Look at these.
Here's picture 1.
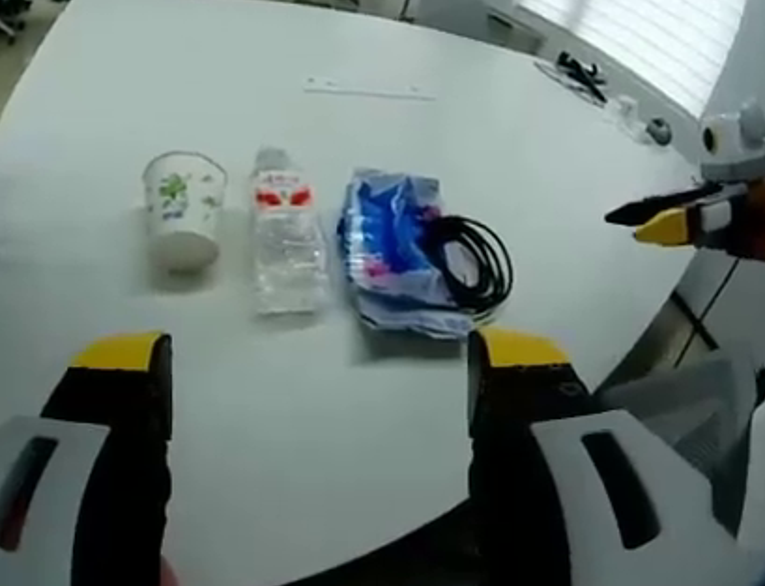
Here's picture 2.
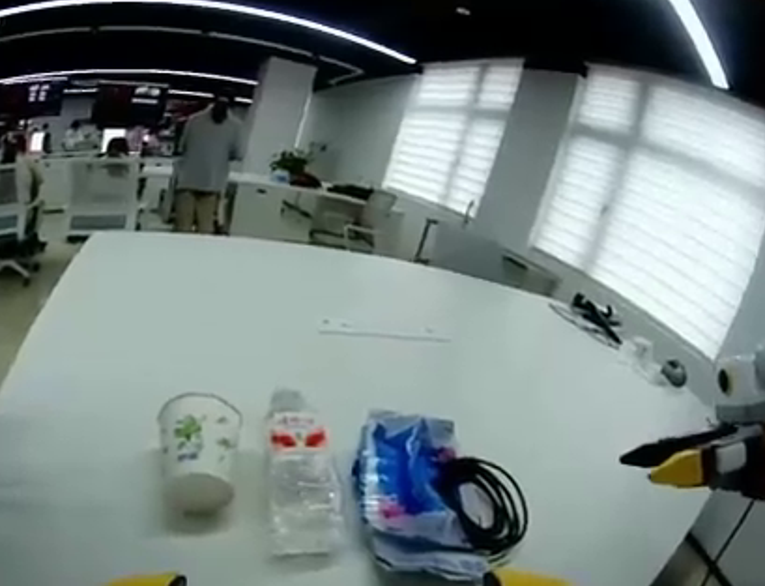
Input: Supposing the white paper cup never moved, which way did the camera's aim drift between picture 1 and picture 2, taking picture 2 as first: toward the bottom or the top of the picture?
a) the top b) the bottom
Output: b)
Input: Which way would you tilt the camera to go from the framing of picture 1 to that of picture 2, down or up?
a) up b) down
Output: a)
